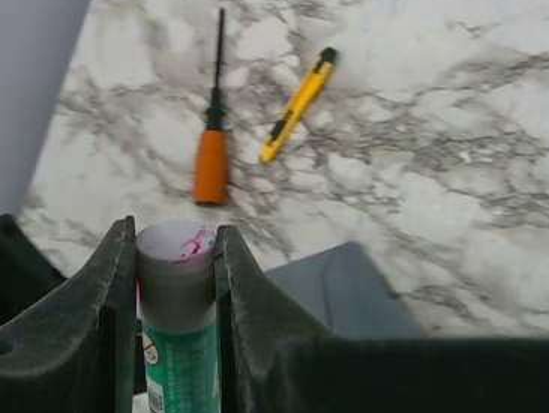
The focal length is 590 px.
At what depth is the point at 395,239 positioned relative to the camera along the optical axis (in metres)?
0.418

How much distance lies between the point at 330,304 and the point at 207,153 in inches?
6.24

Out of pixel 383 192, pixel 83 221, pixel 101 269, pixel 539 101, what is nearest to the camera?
pixel 101 269

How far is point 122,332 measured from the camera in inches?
3.68

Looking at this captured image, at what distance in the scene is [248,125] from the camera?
0.500 meters

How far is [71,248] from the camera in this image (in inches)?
23.90

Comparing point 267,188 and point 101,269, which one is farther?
point 267,188

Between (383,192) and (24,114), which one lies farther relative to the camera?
(24,114)

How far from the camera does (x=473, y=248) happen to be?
1.281ft

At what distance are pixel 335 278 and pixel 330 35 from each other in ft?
0.624

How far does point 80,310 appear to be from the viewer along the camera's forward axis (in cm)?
9.0

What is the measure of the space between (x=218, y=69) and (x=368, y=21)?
142mm

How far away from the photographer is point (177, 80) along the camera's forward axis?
0.554 m

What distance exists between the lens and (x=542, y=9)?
38.4cm

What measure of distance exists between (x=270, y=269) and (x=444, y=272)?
13.4 centimetres

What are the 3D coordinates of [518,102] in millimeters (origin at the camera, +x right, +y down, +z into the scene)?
(154, -66, 386)

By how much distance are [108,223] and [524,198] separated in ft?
1.239

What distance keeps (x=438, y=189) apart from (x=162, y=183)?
0.256 meters

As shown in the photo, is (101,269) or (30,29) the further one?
(30,29)

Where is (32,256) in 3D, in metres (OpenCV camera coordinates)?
(-0.114, 0.024, 0.268)

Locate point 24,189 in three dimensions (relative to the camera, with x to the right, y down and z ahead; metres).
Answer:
(-0.311, -0.020, 0.705)

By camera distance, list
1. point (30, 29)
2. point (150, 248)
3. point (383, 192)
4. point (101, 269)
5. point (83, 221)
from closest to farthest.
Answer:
point (101, 269) → point (150, 248) → point (383, 192) → point (83, 221) → point (30, 29)

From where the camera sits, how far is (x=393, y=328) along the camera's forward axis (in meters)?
0.409
